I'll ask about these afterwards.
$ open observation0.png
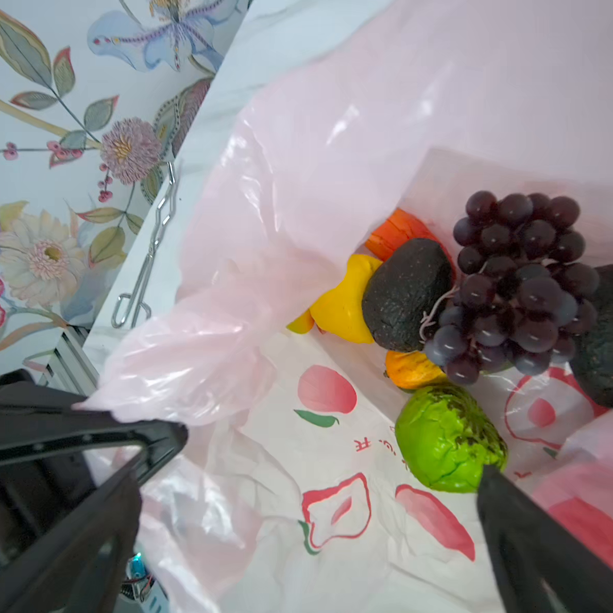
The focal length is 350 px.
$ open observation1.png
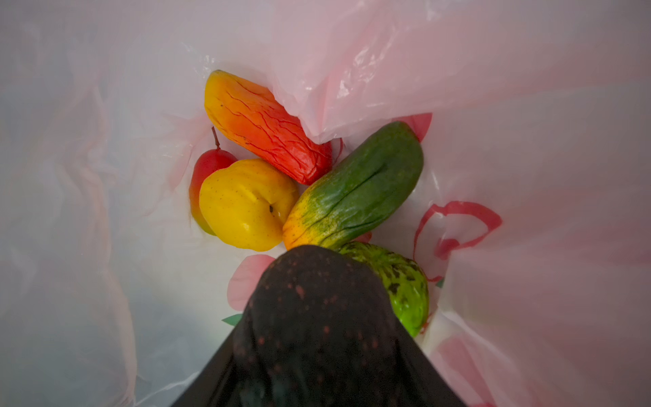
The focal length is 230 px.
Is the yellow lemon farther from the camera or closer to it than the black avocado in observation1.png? Farther.
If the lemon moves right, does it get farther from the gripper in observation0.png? Yes.
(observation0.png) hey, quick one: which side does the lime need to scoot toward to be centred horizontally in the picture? Left.
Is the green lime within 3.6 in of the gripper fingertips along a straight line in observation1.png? Yes.
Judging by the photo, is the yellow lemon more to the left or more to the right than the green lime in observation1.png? Left.
